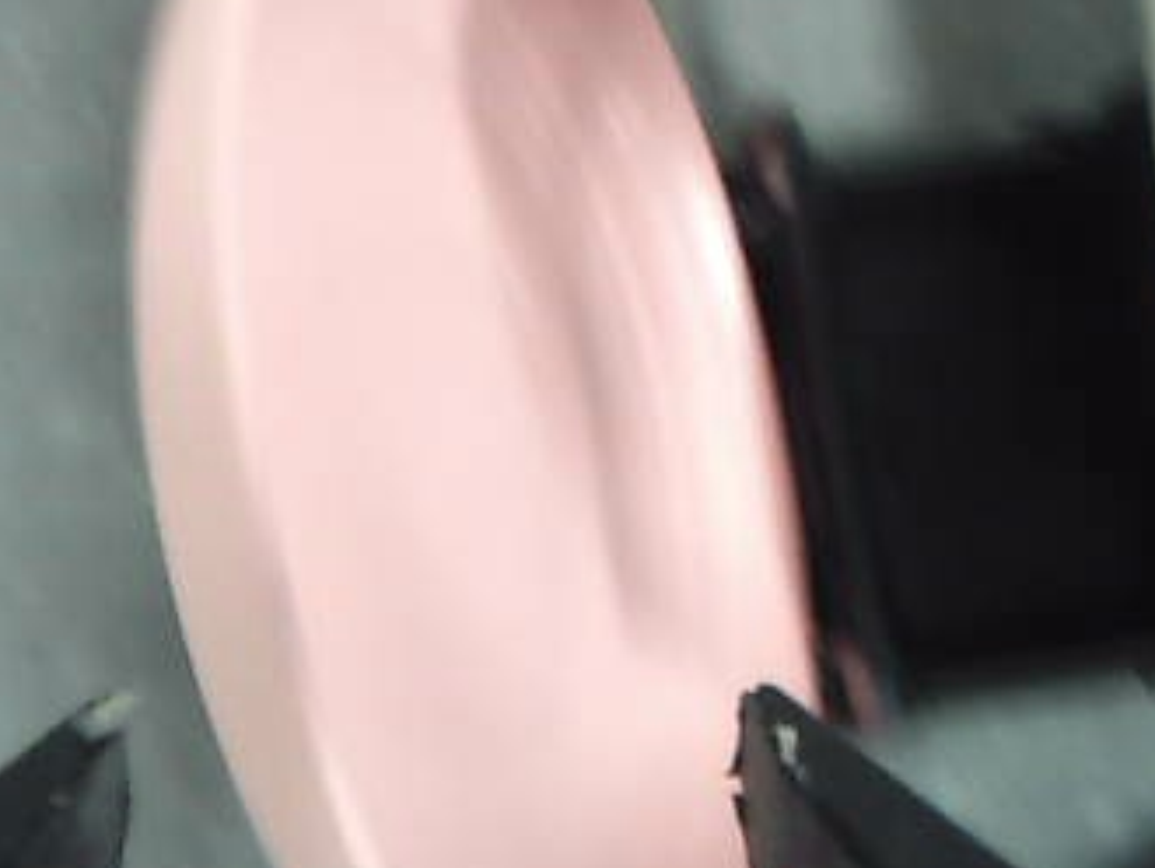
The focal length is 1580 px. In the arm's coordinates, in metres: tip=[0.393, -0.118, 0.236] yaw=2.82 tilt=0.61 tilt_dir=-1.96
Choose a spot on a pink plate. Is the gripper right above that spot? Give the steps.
Pink plate: pixel (449, 575)
Going straight down, the gripper lands at: (396, 762)
Error right in the image ≈ 0.007 m
Error up in the image ≈ 0.028 m
Image right, in the arm's axes = (cos(yaw), sin(yaw)) = (cos(2.82), sin(2.82)) = (-0.949, 0.316)
Image up, in the arm's axes = (-sin(yaw), cos(yaw)) = (-0.316, -0.949)
Move = error right · image right + error up · image up = 0.007 · (-0.949, 0.316) + 0.028 · (-0.316, -0.949) = (-0.015, -0.024) m
New position = tip + move = (0.393, -0.118) + (-0.015, -0.024) = (0.378, -0.142) m
Distance to move = √((-0.015)² + (-0.024)²) = 0.028 m
Lined up (within 0.02 m)? 0.028 ≥ 0.02, so no
